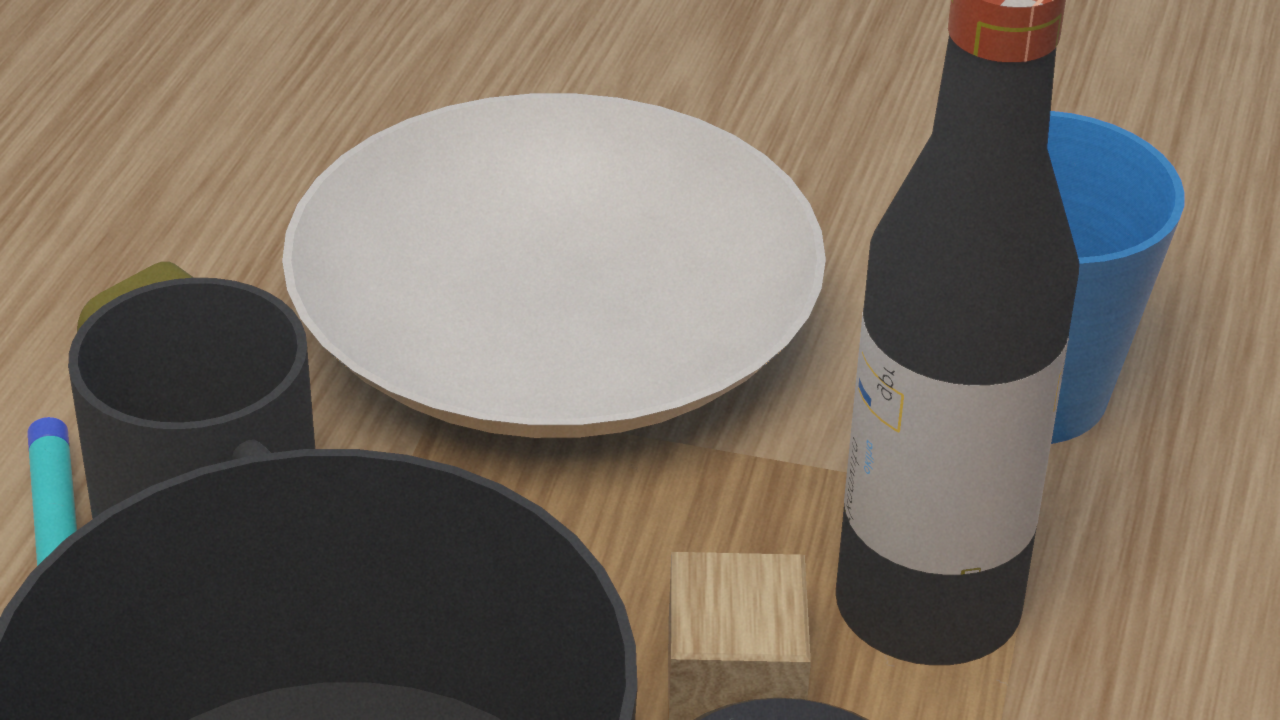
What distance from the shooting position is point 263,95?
103.5 centimetres

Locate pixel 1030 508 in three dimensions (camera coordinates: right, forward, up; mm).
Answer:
(117, 774, -45)

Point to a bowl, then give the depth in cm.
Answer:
[554, 263], 94.6 cm

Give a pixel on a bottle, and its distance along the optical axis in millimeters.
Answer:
[961, 354], 720 millimeters

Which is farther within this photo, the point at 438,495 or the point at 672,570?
the point at 672,570

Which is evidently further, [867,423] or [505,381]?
[505,381]

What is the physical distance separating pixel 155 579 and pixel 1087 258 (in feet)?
1.010

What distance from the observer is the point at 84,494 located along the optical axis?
85.4 centimetres

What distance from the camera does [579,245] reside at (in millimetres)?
955

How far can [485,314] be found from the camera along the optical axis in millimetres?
923

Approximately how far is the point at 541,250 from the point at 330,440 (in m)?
0.123

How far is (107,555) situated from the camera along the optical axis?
0.713 metres

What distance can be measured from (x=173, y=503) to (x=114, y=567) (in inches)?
0.94

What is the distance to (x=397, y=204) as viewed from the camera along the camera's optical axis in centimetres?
94.5

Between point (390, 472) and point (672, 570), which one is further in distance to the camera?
point (672, 570)

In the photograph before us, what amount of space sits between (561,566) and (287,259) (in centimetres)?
22.2

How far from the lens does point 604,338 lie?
91.4cm

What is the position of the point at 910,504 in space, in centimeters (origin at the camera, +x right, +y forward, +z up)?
(8.0, 76.1, -4.3)

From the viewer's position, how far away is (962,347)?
28.30 inches
